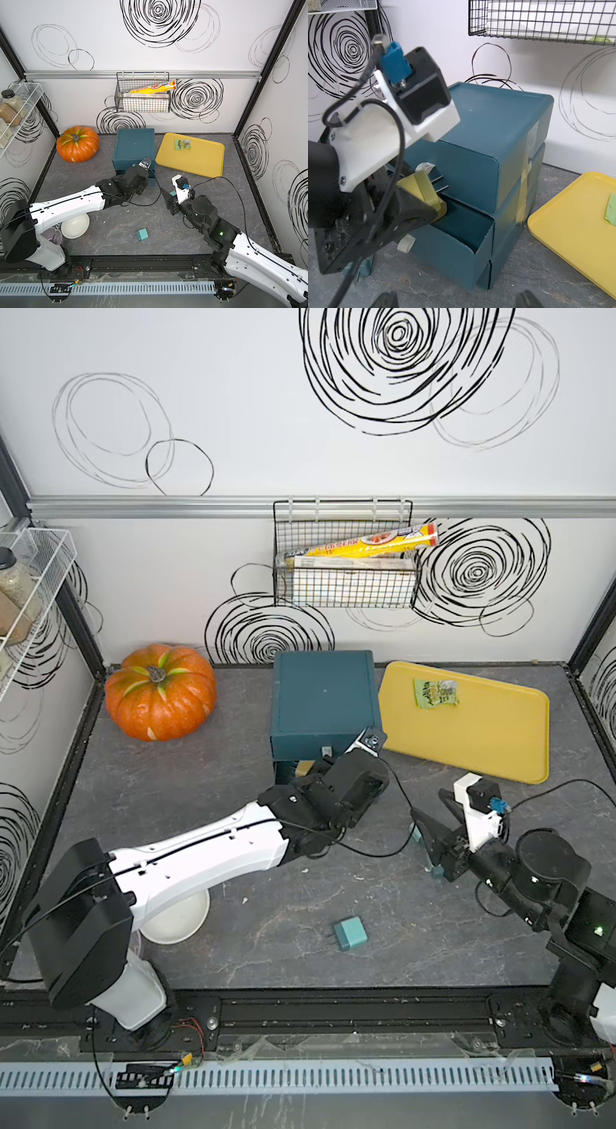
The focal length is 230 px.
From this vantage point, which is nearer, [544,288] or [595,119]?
[544,288]

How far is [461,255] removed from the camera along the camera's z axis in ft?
0.807

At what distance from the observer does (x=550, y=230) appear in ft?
1.413

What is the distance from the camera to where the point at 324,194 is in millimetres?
141

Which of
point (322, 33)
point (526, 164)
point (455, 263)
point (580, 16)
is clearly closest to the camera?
point (455, 263)

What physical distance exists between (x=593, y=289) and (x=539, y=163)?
0.651 ft

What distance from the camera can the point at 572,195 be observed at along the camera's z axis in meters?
0.510

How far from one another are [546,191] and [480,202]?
1.040ft

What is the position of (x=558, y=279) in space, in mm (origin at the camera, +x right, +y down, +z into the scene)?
(153, 186, 357)

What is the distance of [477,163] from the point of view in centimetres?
24.9

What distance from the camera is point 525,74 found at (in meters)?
0.617

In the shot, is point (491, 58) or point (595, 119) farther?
point (491, 58)

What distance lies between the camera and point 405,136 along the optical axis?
14.4 centimetres

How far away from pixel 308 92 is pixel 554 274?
76.5 cm

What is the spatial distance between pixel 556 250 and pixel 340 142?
372mm

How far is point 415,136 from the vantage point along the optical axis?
0.488ft

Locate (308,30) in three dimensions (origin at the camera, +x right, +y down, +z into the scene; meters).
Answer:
(-0.427, -0.316, 0.648)

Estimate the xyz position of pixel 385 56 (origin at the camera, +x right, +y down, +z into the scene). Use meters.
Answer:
(-0.041, -0.048, 0.125)

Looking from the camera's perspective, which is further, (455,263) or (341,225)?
(455,263)

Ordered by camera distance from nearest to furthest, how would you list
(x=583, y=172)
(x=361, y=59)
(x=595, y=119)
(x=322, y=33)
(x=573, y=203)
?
(x=573, y=203) < (x=595, y=119) < (x=583, y=172) < (x=322, y=33) < (x=361, y=59)

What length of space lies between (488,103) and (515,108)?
4.4 centimetres

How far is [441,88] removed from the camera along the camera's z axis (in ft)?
0.463

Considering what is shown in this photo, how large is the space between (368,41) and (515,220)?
76.2 centimetres
